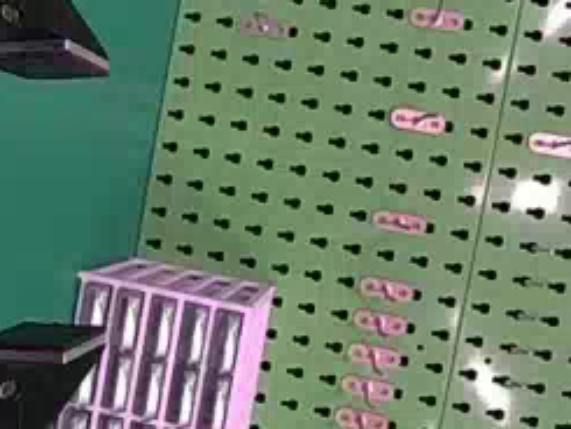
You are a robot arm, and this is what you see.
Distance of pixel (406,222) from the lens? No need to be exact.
0.72 meters.
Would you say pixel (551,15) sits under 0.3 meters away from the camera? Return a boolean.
False
